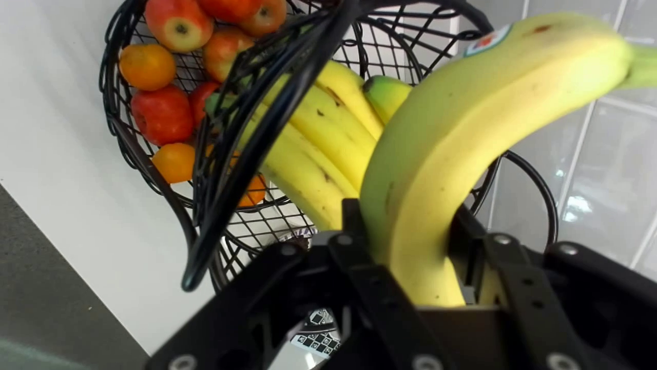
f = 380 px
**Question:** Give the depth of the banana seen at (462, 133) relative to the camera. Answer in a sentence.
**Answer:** The depth is 12.2 cm.

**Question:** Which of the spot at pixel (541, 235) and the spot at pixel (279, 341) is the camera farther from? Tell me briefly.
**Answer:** The spot at pixel (541, 235).

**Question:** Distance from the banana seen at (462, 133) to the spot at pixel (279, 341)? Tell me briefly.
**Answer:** Around 8.6 cm, point to point.

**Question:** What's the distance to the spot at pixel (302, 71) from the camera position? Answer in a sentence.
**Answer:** The depth is 11.6 cm.

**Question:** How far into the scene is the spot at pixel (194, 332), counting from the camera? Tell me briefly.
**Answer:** About 8.5 cm.

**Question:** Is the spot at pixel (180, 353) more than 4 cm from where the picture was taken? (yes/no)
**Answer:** Yes.

